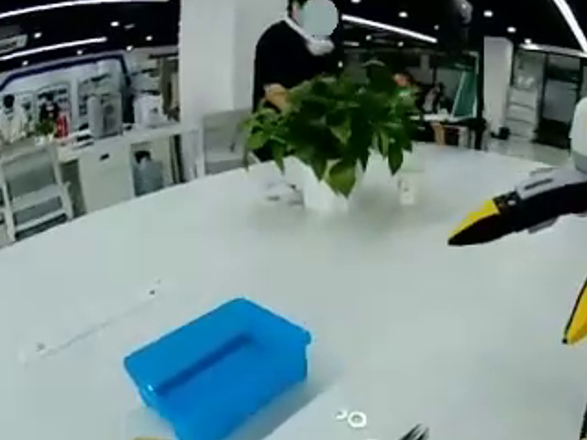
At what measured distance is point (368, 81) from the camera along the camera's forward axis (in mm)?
788

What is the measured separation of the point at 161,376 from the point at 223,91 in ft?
10.431

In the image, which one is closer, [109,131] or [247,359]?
[247,359]

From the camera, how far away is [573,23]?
12.889 feet

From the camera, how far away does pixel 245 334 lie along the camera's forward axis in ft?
1.506

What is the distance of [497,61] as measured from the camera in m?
5.170

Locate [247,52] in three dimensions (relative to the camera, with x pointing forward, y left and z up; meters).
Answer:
(3.166, 0.450, 1.459)

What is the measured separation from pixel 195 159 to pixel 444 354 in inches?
99.56

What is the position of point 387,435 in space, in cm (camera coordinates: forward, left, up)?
(30.4, -7.9, -19.4)

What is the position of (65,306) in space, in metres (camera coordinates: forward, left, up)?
(0.552, 0.385, -0.124)

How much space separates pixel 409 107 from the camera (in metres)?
0.779

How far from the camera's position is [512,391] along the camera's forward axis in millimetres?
329

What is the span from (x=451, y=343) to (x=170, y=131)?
283.3cm

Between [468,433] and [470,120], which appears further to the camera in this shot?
[470,120]

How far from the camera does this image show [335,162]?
30.64 inches

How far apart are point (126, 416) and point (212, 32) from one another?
11.416 feet

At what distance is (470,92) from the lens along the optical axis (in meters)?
1.739

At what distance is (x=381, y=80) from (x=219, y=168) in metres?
2.078

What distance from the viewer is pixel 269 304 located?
0.534 m

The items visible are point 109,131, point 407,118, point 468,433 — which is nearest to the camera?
point 468,433

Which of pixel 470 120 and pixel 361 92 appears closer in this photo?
pixel 361 92

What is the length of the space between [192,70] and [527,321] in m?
3.678

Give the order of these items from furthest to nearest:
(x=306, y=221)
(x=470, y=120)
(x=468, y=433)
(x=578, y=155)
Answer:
1. (x=470, y=120)
2. (x=306, y=221)
3. (x=468, y=433)
4. (x=578, y=155)
